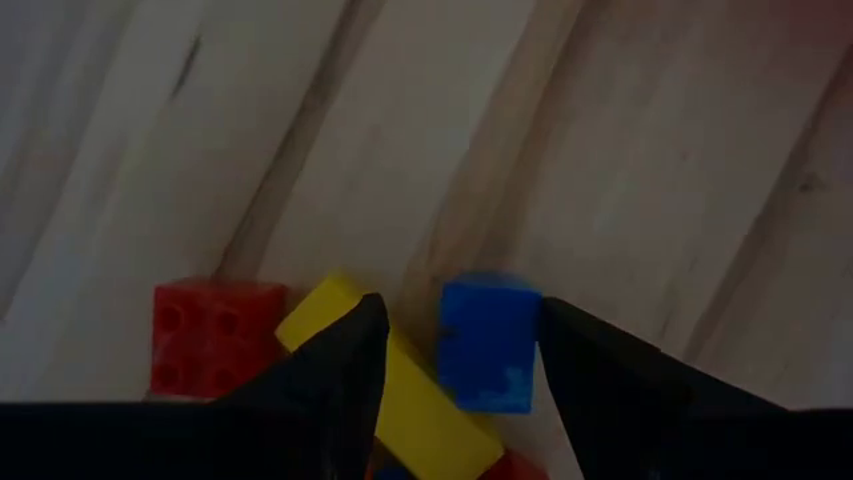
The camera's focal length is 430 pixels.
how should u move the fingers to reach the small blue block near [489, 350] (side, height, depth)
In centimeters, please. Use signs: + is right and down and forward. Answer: [0.5, 0.6, -0.5]
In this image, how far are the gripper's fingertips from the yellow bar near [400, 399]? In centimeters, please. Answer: 2.9
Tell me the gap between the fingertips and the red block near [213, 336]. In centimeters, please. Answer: 7.3
